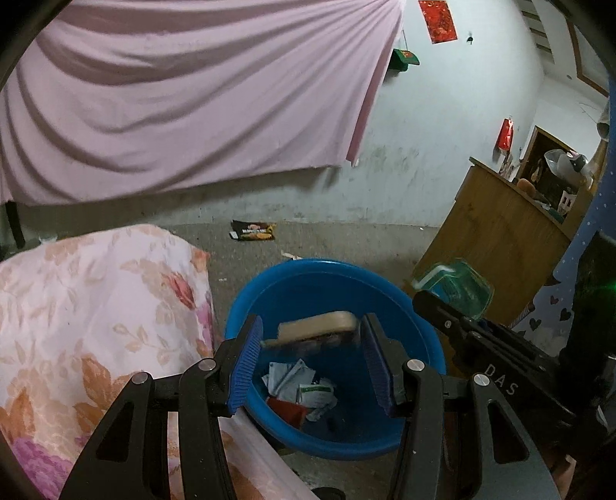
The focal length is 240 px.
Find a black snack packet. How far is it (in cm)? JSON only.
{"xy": [254, 231], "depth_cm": 112.8}
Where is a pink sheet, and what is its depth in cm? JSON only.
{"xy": [185, 96], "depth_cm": 61.1}
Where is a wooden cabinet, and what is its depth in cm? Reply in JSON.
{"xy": [497, 239], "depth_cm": 50.0}
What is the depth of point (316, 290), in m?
0.348
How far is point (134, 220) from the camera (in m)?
0.858
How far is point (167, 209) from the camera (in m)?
0.918
